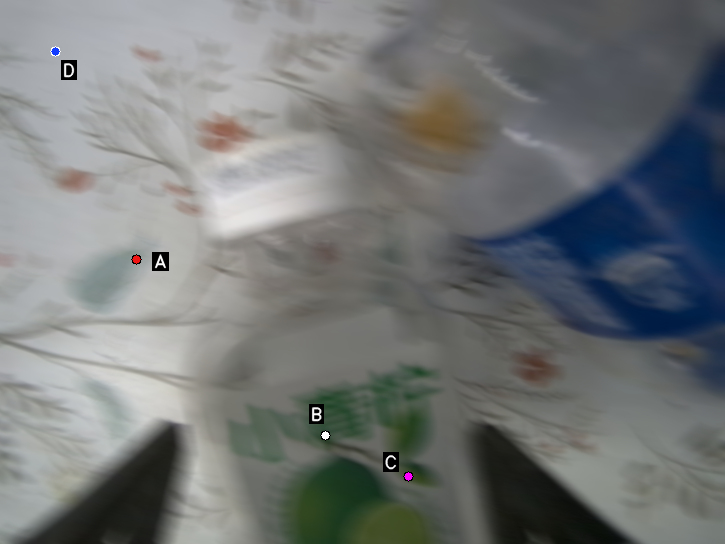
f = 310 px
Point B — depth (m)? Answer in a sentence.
The scene depth at point B is 0.070m.
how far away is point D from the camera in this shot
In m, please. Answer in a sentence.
The scene depth at point D is 0.083m.
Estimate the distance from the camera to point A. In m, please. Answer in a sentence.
Point A has a depth from the camera of 0.096m.
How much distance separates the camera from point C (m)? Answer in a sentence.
The camera sees point C at a depth of 0.075m.
